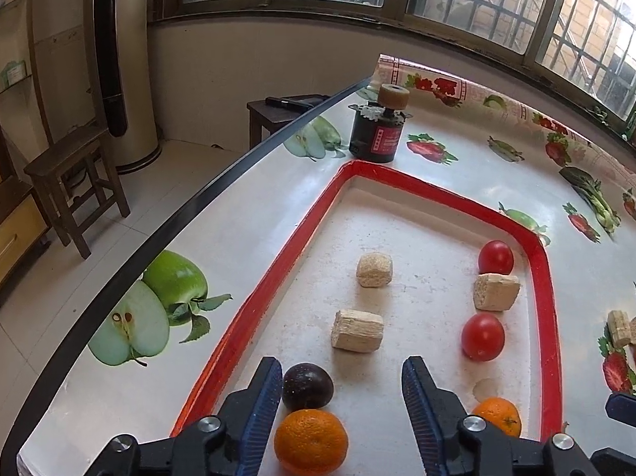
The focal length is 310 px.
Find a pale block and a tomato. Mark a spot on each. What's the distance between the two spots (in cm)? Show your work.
Pale block: at (357, 330), depth ≈ 17.7 cm
Tomato: at (483, 334), depth ≈ 18.5 cm
Difference across the image ≈ 8.3 cm
Depth difference = 18.5 - 17.7 = 0.8 cm
Total distance = √(difference across the image² + depth difference²) = √(8.3² + 0.8²) = 8.3 cm
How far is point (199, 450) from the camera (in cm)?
6.4
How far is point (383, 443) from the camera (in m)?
0.158
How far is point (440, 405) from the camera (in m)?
0.086
